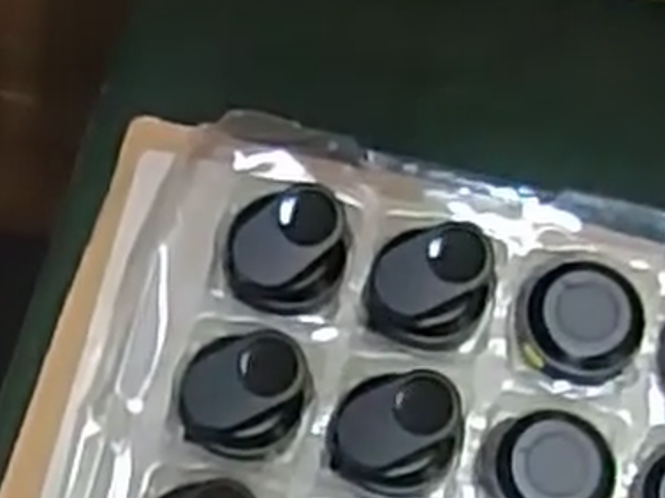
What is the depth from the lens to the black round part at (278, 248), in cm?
31.7
